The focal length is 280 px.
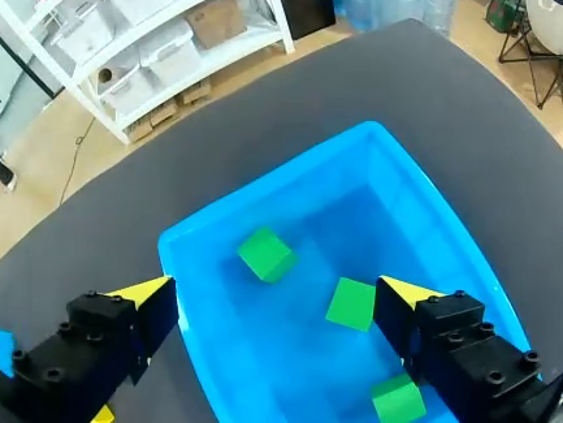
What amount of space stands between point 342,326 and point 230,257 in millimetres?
104

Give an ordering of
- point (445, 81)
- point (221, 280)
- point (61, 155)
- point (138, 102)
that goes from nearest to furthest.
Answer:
point (221, 280)
point (445, 81)
point (138, 102)
point (61, 155)

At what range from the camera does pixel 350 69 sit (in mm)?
285

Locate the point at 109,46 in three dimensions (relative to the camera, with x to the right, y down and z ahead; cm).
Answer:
(-79.8, -73.1, 90.6)

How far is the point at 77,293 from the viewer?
0.874 ft

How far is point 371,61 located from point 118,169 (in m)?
0.35

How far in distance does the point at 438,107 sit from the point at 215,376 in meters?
0.30

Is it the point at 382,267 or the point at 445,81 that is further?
the point at 445,81

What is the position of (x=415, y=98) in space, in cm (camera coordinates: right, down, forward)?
(14.0, -11.6, 24.6)

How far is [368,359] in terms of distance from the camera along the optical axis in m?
0.17

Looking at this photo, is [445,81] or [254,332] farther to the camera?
[445,81]

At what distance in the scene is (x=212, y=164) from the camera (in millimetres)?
279

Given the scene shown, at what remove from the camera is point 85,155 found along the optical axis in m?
1.51

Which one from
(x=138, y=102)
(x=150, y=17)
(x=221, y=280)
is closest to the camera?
(x=221, y=280)

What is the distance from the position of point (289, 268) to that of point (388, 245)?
0.254 ft

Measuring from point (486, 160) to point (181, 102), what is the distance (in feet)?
5.12

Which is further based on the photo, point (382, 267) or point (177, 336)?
point (177, 336)

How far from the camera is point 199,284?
0.19 m

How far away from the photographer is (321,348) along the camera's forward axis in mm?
183

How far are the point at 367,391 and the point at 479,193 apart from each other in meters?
0.18

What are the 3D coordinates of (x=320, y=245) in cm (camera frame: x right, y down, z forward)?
(3.0, 2.6, 21.1)

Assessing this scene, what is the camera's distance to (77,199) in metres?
0.33

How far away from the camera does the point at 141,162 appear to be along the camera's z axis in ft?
1.03
